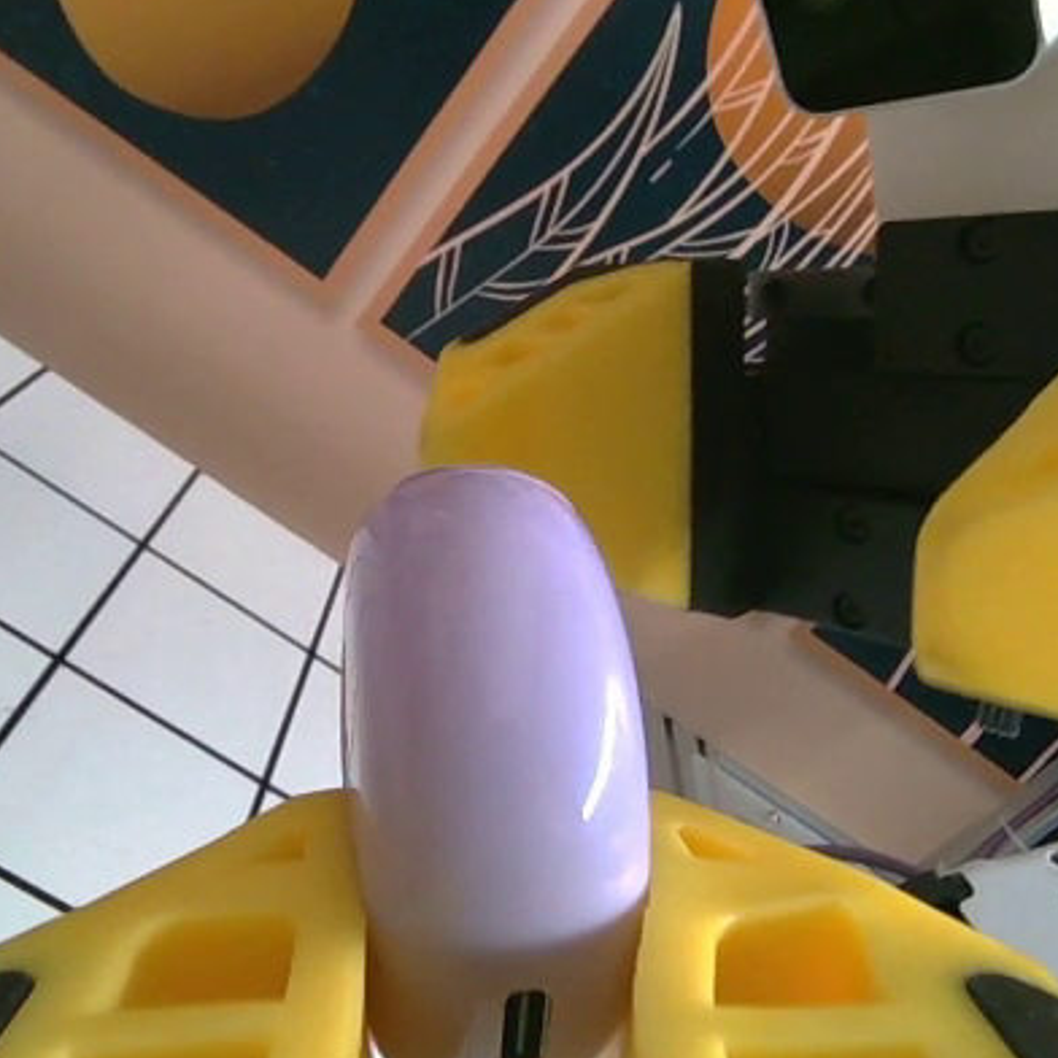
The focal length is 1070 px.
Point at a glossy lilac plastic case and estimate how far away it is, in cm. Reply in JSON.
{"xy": [495, 754], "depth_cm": 6.8}
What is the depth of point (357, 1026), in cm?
6.1
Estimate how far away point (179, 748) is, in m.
0.439
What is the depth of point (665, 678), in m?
0.732
